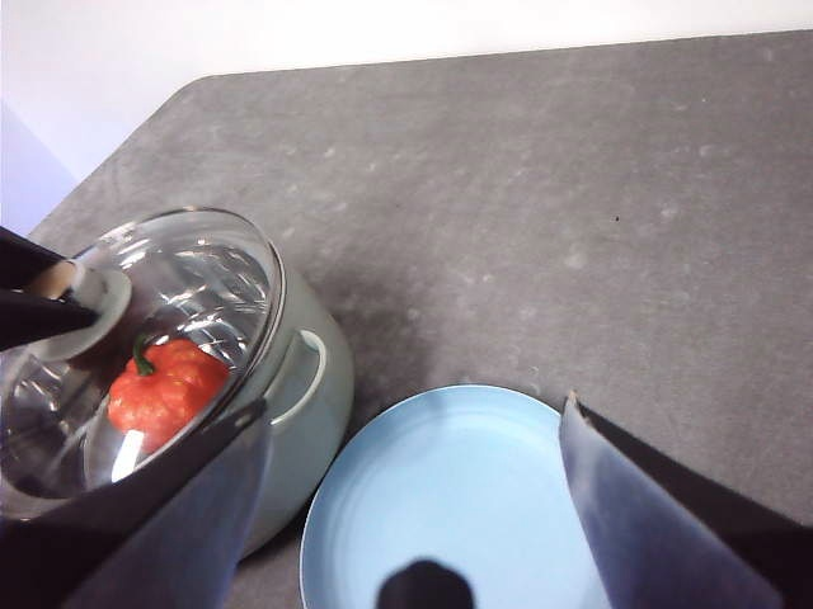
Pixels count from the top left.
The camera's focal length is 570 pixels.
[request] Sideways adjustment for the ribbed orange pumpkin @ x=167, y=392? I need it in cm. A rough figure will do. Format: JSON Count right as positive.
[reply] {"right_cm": -16}
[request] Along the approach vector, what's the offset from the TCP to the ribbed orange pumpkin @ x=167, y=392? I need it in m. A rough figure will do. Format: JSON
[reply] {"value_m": 0.22}
